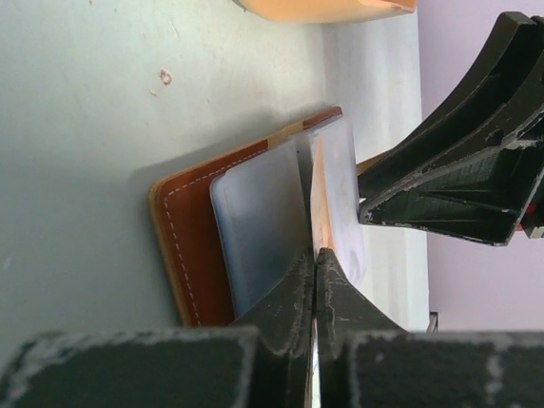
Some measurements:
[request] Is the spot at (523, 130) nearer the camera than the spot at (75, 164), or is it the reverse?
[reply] The spot at (75, 164) is nearer.
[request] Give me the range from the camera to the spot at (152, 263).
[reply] About 108 millimeters from the camera.
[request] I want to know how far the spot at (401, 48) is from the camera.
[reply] Around 440 millimeters.
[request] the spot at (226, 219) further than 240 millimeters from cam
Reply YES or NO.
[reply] NO
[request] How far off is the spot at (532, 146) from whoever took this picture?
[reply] Looks like 173 millimeters.
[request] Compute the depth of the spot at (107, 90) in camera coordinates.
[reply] That's 98 millimeters.
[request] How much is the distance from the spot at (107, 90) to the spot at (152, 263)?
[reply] Best guess: 43 millimeters.
